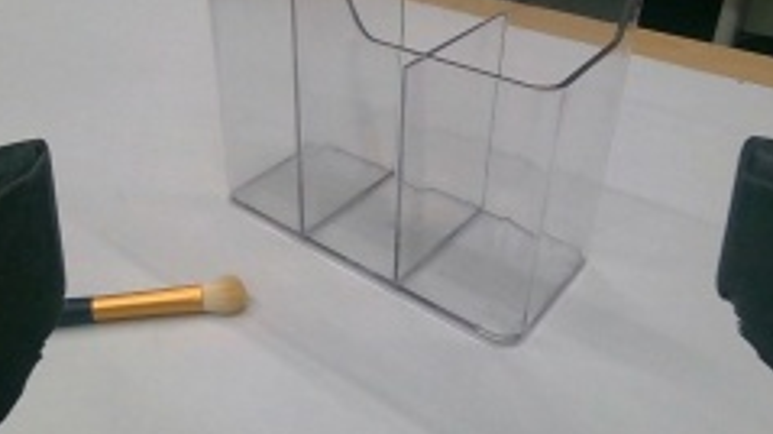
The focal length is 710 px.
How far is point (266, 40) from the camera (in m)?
0.228
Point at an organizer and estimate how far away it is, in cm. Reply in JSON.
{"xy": [418, 121], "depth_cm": 19.7}
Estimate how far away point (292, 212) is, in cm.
25.6
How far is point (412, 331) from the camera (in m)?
0.219
